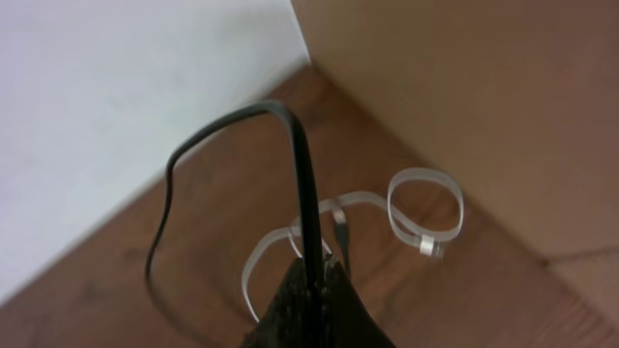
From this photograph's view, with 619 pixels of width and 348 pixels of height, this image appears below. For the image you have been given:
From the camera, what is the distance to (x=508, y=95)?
0.708ft

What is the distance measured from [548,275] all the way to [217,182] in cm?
41.2

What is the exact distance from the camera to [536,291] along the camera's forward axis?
32.4 centimetres

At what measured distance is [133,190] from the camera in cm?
47.2

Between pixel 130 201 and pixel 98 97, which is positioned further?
pixel 130 201

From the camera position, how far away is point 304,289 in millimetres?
72

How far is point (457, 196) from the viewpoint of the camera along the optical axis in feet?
1.222

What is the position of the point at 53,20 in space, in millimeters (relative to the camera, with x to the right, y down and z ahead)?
(-224, -135, 275)

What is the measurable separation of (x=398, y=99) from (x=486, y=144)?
0.360 feet

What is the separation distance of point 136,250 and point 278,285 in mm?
212

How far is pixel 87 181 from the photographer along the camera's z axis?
0.409m

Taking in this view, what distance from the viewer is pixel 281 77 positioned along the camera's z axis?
1.614ft

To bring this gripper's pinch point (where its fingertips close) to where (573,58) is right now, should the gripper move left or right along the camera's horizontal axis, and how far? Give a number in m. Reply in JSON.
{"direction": "right", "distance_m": 0.139}

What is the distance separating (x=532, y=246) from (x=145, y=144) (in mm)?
487

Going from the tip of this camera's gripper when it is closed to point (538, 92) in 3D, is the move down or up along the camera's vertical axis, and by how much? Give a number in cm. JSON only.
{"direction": "up", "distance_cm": 8.5}

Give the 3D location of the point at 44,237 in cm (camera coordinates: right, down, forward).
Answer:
(-36.0, 8.9, 42.6)

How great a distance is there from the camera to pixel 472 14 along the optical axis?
195 mm

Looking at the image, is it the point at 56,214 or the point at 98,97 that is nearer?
the point at 98,97

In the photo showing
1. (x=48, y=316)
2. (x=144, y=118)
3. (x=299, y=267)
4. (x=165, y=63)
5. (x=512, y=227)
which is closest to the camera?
(x=299, y=267)

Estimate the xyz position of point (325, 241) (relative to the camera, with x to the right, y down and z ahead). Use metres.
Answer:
(0.023, 0.084, 0.386)

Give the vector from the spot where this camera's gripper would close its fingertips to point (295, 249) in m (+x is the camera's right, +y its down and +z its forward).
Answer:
(-0.014, 0.061, 0.297)

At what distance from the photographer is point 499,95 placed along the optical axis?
0.223 metres

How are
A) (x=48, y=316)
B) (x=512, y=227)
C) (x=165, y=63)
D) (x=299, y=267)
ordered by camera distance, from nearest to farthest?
1. (x=299, y=267)
2. (x=512, y=227)
3. (x=165, y=63)
4. (x=48, y=316)

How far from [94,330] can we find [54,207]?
169 millimetres

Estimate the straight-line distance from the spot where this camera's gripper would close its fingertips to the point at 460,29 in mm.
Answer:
205

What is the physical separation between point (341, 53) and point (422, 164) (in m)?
0.172

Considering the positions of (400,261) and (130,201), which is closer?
(400,261)
